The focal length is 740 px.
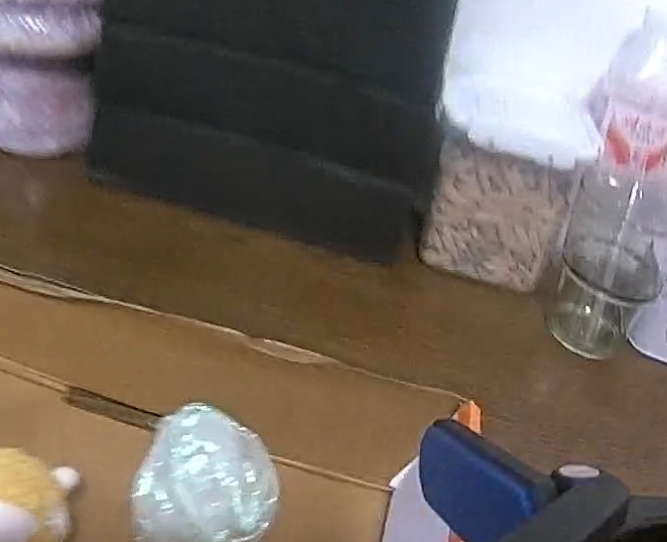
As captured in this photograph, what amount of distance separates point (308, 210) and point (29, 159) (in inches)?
9.63

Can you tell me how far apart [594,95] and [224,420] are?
1.372 ft

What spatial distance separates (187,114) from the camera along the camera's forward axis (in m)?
0.530

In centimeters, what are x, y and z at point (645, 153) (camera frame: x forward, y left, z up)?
(52.0, -24.0, 8.5)

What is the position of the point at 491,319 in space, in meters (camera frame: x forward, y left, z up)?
(0.515, -0.113, -0.034)

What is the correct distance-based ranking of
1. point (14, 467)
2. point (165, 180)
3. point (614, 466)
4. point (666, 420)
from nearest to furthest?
point (14, 467) < point (614, 466) < point (666, 420) < point (165, 180)

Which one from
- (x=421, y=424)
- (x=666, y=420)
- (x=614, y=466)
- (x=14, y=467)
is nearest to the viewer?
(x=14, y=467)

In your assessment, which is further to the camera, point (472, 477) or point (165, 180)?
point (165, 180)

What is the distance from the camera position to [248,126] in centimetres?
52.5

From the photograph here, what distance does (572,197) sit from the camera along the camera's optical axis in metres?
0.503

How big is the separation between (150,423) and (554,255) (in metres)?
0.319

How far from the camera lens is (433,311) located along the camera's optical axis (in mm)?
510

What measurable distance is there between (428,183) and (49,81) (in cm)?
31.3

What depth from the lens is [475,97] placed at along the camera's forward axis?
527mm

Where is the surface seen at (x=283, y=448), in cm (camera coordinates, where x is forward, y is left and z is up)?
(35.7, 2.3, -8.7)

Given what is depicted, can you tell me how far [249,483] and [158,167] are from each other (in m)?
0.332

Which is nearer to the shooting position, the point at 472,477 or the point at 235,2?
the point at 472,477

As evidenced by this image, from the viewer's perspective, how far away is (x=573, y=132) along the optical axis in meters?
0.508

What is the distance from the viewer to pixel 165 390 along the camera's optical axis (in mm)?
352

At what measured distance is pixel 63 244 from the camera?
1.603ft

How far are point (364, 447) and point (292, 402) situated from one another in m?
0.042

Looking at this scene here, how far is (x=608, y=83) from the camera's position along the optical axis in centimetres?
53.9

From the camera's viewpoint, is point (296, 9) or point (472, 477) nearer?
point (472, 477)
